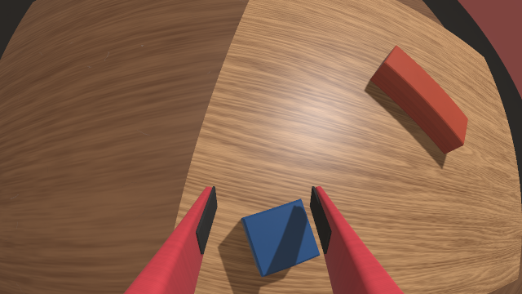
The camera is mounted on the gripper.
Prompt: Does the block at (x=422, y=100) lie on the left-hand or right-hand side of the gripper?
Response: Easy: right.

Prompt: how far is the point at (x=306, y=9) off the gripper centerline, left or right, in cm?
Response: Around 5.0 centimetres to the right.

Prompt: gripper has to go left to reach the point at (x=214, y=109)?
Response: yep

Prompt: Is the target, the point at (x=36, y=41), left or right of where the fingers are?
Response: The point at (x=36, y=41)? left.

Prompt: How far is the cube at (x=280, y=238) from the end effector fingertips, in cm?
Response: Around 2.4 centimetres to the cube at (x=280, y=238).

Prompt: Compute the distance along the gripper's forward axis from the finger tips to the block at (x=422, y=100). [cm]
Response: The block at (x=422, y=100): 7.7 centimetres.

